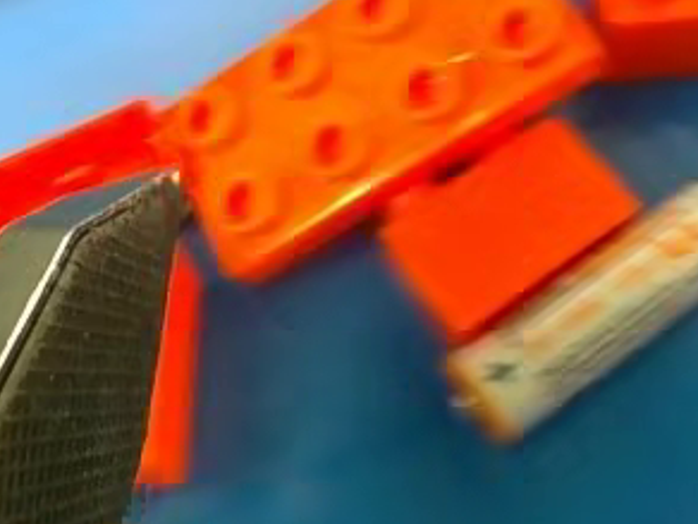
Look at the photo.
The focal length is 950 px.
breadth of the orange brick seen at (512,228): 2 centimeters
